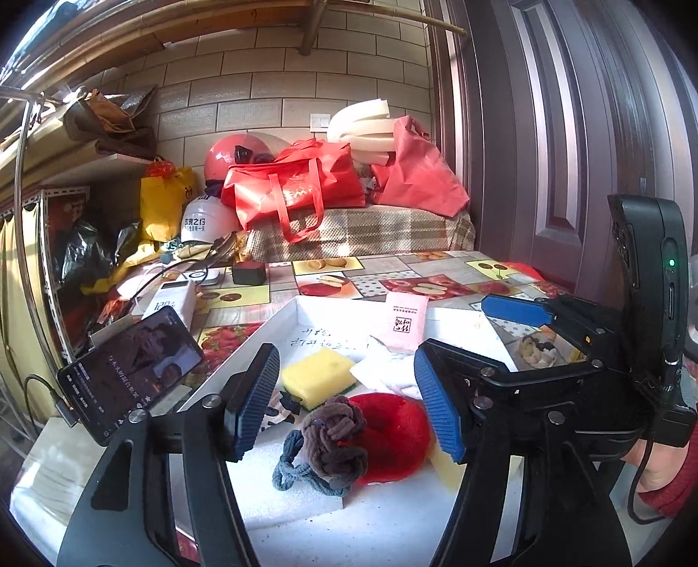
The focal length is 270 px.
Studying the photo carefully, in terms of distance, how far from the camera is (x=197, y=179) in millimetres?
902

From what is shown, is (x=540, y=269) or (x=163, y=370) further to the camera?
(x=540, y=269)

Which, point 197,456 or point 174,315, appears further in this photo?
point 174,315

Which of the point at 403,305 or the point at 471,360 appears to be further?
the point at 403,305

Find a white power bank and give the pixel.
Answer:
(172,300)

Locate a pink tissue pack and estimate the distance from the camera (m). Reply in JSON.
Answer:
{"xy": [405, 322], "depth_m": 0.292}

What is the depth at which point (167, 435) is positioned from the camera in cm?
6.2

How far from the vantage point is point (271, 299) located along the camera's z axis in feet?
1.490

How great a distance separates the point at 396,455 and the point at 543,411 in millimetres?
89

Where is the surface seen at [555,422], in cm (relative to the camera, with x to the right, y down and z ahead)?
(6.7, 4.3, 5.7)

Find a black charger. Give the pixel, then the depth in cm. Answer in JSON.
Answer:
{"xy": [248, 272], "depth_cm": 51.9}

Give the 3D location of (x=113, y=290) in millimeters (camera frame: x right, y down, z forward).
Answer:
(-818, 16, 689)

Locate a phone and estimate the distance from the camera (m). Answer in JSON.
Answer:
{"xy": [130, 371], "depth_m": 0.178}

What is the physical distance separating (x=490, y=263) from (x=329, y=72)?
3.317 feet

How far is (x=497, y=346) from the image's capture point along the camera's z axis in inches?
9.68

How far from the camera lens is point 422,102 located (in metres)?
1.023

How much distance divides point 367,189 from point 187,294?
754mm

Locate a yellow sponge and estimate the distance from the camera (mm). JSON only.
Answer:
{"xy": [316, 374], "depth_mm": 217}

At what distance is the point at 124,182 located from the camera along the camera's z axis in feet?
2.424

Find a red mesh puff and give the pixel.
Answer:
(392, 436)

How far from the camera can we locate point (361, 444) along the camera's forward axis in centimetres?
13.5

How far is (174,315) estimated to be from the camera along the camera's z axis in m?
0.252

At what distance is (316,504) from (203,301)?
411mm
